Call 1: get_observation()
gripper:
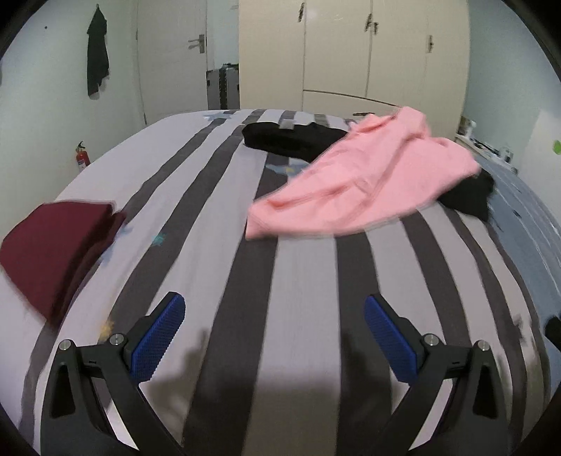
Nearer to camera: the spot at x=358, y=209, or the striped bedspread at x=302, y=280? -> The striped bedspread at x=302, y=280
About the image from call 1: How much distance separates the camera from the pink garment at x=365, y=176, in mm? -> 257 mm
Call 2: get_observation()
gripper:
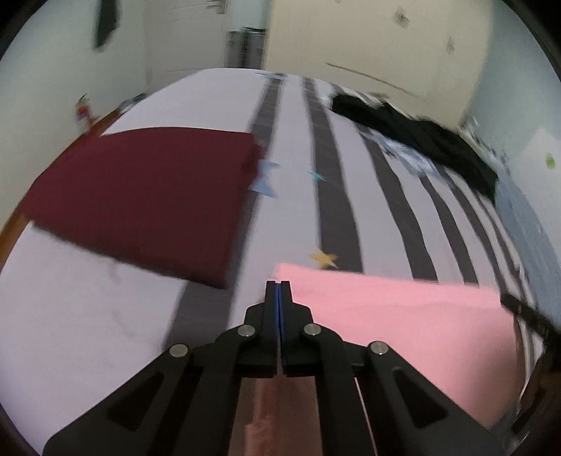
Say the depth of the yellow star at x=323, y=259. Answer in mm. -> 182 mm
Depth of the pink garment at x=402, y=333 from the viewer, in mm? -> 137 mm
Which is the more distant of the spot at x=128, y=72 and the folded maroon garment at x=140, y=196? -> The spot at x=128, y=72
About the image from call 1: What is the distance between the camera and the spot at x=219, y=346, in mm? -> 128 mm
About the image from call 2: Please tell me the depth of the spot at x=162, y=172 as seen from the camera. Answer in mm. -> 183 mm
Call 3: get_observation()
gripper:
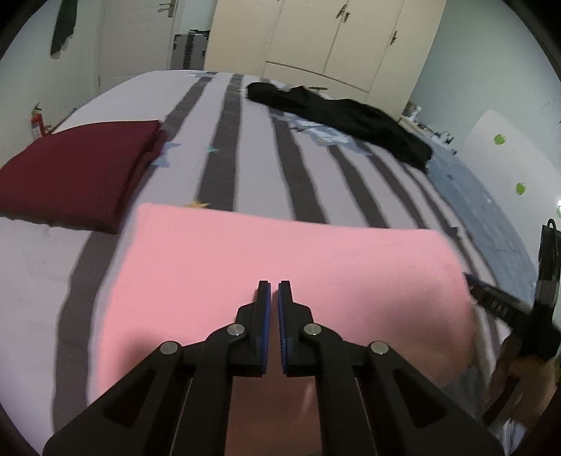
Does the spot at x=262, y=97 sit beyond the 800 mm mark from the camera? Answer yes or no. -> No
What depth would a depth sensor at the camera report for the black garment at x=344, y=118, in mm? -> 463 mm
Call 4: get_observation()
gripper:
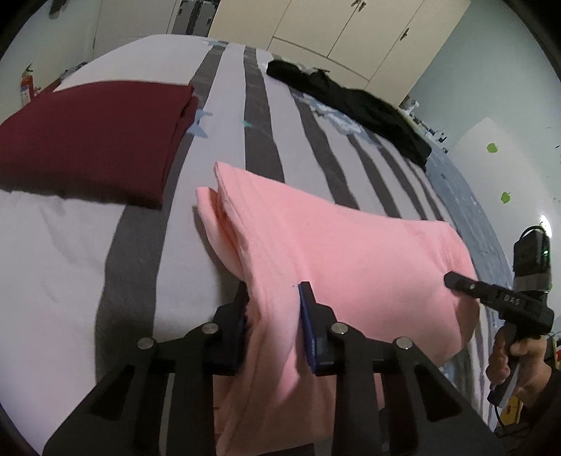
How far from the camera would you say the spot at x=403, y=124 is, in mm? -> 453 mm
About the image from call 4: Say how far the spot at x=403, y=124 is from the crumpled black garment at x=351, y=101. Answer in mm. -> 160 mm
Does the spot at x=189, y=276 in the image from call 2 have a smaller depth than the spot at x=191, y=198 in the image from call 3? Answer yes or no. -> Yes
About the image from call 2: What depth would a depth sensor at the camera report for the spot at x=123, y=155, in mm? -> 191 mm
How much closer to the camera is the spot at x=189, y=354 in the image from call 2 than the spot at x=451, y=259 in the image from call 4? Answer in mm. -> 170 mm
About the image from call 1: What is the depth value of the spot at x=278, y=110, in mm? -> 640 mm
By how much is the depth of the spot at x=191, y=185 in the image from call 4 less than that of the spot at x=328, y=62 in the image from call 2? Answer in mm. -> 827 mm
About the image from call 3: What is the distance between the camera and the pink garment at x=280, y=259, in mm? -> 151 mm
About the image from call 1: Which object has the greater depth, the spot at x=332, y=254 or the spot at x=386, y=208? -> The spot at x=386, y=208
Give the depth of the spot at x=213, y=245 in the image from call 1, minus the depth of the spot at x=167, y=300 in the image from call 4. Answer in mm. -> 74 mm
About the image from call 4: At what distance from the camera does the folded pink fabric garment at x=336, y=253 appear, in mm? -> 171 mm
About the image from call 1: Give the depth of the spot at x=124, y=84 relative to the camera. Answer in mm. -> 1326 mm
